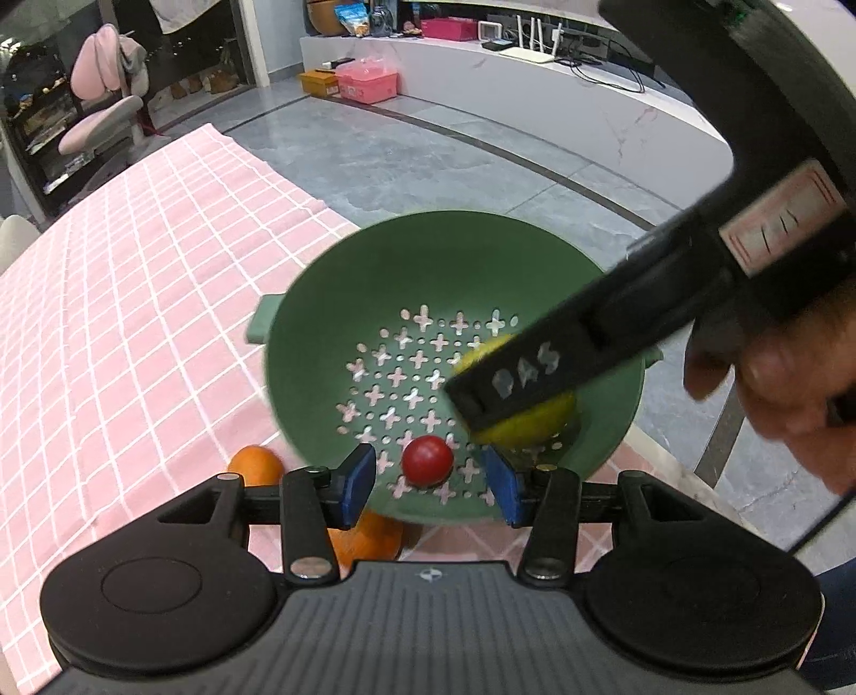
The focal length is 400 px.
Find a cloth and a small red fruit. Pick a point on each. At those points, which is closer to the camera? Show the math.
Cloth: pixel (134, 299), depth ≈ 33.5 cm
Small red fruit: pixel (427, 461), depth ≈ 21.1 cm
Depths: 21.1 < 33.5
Closer to the camera: small red fruit
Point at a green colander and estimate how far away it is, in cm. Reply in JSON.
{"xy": [375, 278], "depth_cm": 26.0}
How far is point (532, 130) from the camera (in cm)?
134.6
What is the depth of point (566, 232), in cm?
99.4
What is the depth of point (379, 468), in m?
0.23
